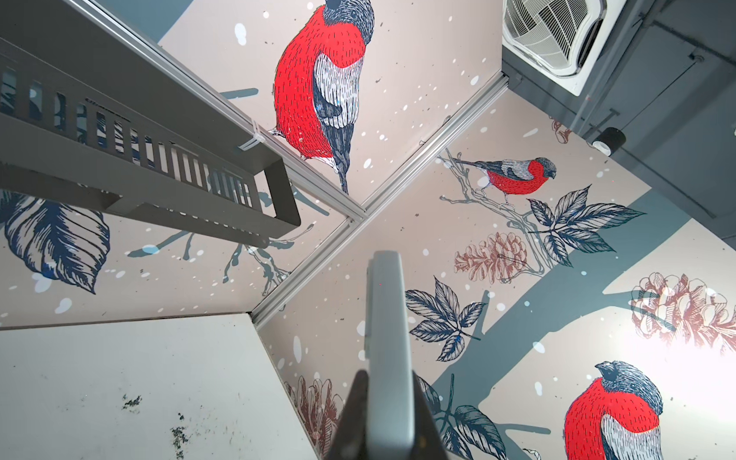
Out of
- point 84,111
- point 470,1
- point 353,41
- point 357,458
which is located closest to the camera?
point 357,458

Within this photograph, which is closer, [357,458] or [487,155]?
[357,458]

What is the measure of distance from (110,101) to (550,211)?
0.77m

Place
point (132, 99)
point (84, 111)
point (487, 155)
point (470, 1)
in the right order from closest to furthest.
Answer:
point (84, 111) < point (132, 99) < point (470, 1) < point (487, 155)

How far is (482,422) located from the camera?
643 mm

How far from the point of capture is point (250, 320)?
83.9 centimetres

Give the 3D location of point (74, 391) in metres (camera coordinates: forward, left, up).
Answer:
(0.447, 0.412, -0.211)

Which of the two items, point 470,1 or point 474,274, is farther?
point 474,274

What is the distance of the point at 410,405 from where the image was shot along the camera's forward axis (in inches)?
2.82

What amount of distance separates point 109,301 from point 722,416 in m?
1.10

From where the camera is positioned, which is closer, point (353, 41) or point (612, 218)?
point (353, 41)

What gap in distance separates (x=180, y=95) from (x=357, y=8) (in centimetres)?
27.5

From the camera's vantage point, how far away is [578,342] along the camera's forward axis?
0.60m

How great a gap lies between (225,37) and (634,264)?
810 millimetres

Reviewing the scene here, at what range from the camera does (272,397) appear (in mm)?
720

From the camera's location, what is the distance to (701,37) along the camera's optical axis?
6.356ft

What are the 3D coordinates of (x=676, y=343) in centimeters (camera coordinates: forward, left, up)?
(54.0, -59.4, -20.3)

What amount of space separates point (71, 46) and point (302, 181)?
325 millimetres

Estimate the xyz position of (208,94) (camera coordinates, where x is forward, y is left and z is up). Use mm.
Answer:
(338, 181, 145)

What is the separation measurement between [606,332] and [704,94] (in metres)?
2.86

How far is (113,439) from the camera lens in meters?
0.45

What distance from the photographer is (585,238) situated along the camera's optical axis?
2.038 ft

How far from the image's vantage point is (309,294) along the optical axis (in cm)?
87.0
